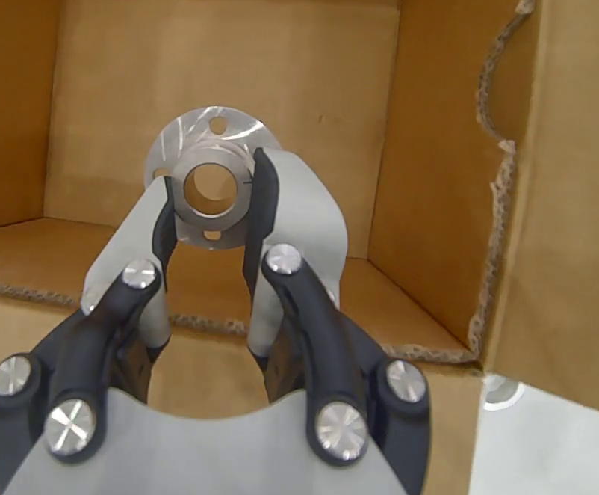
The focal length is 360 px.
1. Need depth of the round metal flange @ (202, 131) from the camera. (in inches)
It's roughly 4.9 in from the lens.
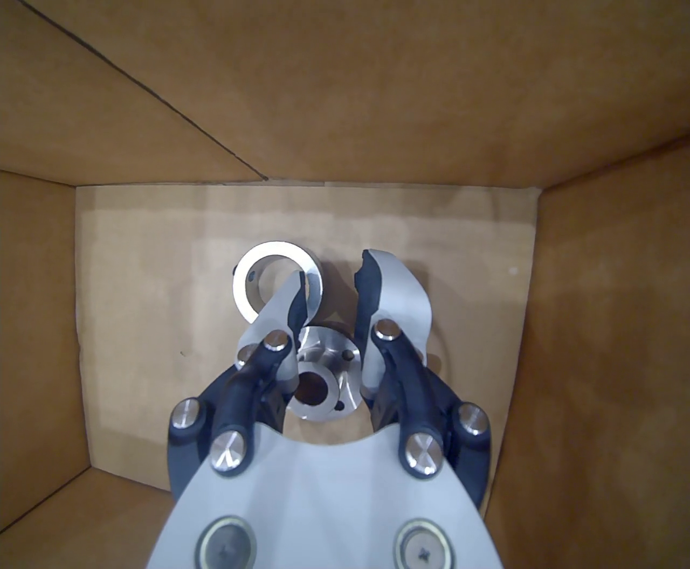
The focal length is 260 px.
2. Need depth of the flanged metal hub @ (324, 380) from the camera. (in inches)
It's roughly 5.4 in from the lens.
